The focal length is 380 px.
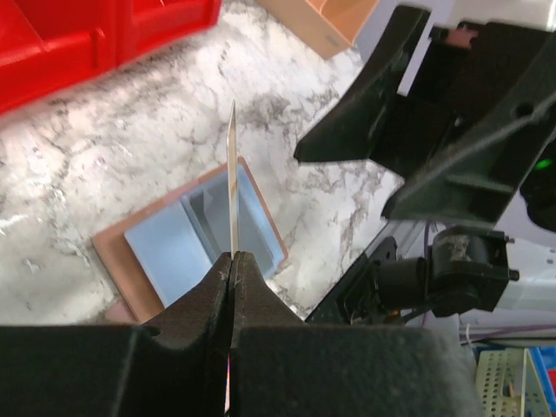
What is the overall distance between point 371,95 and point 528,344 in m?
0.680

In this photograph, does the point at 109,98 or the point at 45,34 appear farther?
the point at 109,98

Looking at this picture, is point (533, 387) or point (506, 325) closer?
point (506, 325)

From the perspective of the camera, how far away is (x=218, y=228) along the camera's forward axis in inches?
11.23

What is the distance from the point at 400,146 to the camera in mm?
257

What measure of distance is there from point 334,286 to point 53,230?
30.0 centimetres

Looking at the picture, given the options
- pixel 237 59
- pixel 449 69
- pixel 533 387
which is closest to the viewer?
pixel 449 69

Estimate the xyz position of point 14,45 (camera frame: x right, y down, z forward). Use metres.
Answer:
(-0.149, -0.092, 0.202)

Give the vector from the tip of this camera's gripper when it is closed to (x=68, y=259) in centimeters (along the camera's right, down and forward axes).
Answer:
(-10.0, 0.8, 5.4)

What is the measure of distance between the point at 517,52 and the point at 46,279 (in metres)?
0.277

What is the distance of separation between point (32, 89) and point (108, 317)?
0.420 ft

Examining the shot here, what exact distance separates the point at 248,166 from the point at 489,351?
0.719 m

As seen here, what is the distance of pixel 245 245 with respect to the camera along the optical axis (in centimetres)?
30.5

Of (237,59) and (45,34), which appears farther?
(237,59)

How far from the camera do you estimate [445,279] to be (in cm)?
40.4

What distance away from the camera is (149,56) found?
283mm

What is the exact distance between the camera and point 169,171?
0.900 ft

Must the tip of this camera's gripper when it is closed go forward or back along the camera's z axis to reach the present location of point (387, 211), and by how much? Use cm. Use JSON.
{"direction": "forward", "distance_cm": 3.0}

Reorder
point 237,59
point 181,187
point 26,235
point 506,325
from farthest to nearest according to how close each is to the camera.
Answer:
point 506,325
point 237,59
point 181,187
point 26,235

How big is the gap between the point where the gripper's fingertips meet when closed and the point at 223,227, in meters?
0.144

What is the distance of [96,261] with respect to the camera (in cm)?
21.5

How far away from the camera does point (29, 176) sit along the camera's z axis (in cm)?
19.5

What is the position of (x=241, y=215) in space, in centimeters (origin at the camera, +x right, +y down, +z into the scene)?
(-3.1, 0.5, 30.9)

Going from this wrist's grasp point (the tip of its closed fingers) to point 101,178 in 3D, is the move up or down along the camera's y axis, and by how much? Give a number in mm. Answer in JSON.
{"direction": "up", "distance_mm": 39}

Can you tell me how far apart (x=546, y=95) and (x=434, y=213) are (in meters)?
0.072

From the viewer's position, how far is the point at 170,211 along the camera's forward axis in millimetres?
255

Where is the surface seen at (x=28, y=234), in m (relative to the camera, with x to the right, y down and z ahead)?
(-0.132, 0.014, 0.188)
